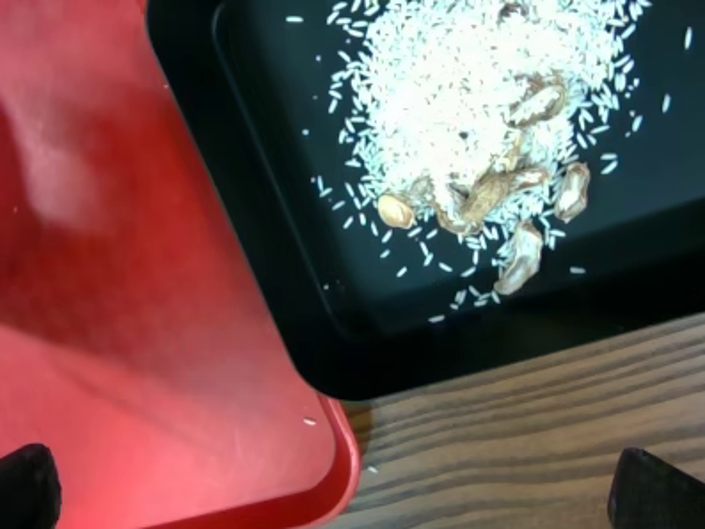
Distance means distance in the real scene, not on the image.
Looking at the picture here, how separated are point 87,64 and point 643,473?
0.872 feet

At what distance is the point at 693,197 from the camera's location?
23.4cm

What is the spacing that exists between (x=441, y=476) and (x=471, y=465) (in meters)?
0.017

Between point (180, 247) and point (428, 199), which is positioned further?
point (180, 247)

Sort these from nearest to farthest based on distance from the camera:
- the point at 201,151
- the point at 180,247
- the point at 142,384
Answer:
1. the point at 201,151
2. the point at 180,247
3. the point at 142,384

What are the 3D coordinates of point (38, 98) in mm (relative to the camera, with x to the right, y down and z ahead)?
(-149, -79, 266)

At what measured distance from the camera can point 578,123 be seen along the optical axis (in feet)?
0.753

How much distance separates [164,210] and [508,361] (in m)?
0.171

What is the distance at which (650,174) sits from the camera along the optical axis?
0.233m

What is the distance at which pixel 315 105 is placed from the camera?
0.246m

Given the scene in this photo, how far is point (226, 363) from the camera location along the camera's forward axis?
0.962 ft

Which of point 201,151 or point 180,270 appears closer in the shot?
point 201,151

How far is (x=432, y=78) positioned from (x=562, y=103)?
0.167 ft

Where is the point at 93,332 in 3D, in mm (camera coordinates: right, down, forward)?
(-138, 36, 301)

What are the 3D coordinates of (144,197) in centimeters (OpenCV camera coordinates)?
(-10.0, -3.2, 27.3)

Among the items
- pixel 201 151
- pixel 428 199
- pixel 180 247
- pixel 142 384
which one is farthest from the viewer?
pixel 142 384

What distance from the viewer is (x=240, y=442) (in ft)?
1.009

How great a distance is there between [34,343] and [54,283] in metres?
0.041

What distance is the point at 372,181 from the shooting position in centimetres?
25.1

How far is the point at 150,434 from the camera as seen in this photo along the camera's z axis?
316 millimetres

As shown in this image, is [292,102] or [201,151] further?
[292,102]

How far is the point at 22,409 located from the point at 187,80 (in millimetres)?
227

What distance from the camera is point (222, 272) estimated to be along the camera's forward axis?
278 millimetres
